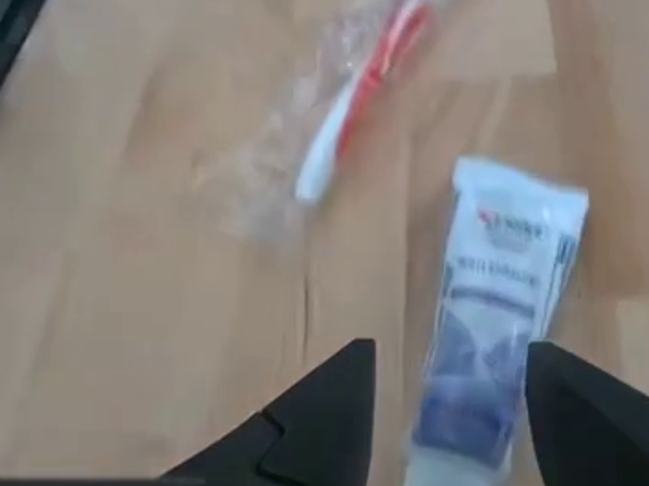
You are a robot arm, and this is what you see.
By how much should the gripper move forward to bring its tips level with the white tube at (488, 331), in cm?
1.5 centimeters more.

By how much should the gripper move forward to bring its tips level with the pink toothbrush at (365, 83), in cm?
9.6 centimeters more.

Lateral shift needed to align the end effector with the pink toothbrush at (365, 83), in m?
For the pink toothbrush at (365, 83): 0.023 meters left.

